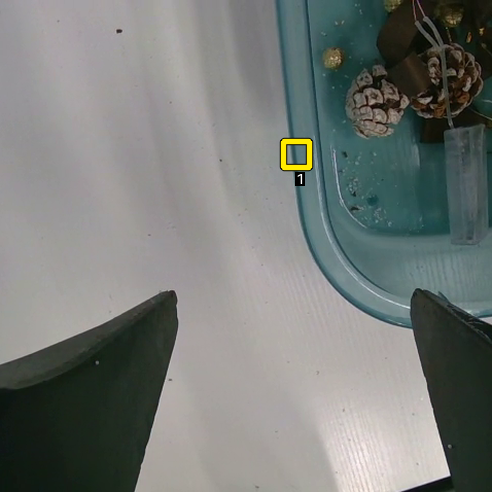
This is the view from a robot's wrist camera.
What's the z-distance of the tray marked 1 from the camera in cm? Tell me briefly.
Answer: It's 19.1 centimeters away.
